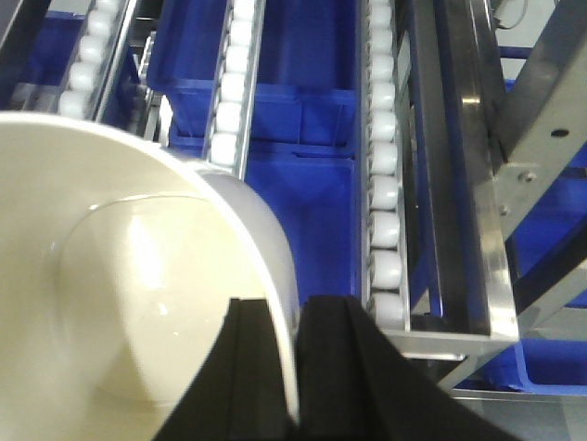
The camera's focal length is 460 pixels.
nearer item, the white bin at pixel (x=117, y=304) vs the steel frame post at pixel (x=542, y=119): white bin
